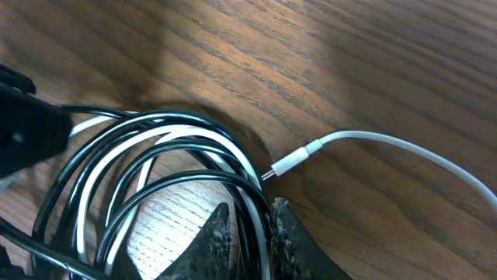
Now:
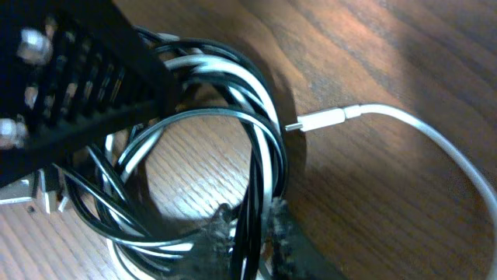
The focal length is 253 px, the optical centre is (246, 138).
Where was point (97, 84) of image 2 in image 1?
moved
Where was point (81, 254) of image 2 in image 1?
out of view
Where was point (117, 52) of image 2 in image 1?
moved
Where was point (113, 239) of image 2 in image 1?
out of view
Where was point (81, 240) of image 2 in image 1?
out of view
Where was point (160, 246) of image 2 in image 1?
out of view
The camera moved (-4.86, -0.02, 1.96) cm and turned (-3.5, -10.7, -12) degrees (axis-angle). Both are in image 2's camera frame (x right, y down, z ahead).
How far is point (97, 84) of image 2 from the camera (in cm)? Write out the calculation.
Match in image 1: it moved, so can't triangulate
Depth by eye ≈ 7.9 cm
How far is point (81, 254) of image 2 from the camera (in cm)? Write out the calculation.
Match in image 1: out of view, so can't triangulate
Depth by eye ≈ 13.1 cm
